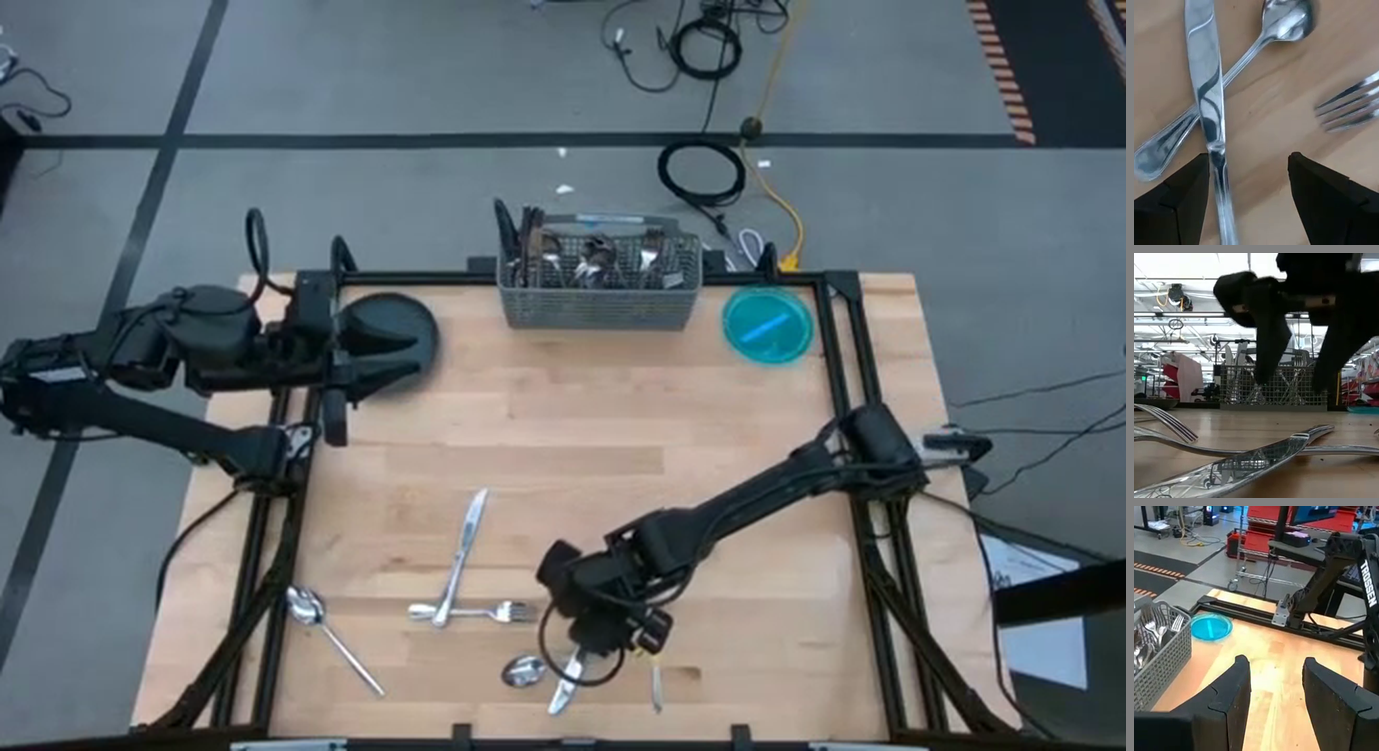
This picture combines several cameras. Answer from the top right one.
1. What forward advance puts the fingertips level with the spoon near [1243, 61] (metres)? Round it.
0.06
2. What forward advance puts the fingertips level with the knife near [1205, 88] (metres)? Round it.
0.04
3. What forward advance puts the fingertips level with the fork near [1367, 99] (metres)? Round it.
0.05
4. Lateral shift needed to align the end effector with the fork near [1367, 99] (metres)? Round it. Count right as positive.
+0.09
5. Relative to where the hand is now, is the knife near [1205, 88] left or right?
left
6. Per the end effector's camera, does it need to go up or down to point at the fork near [1367, 99]?
up
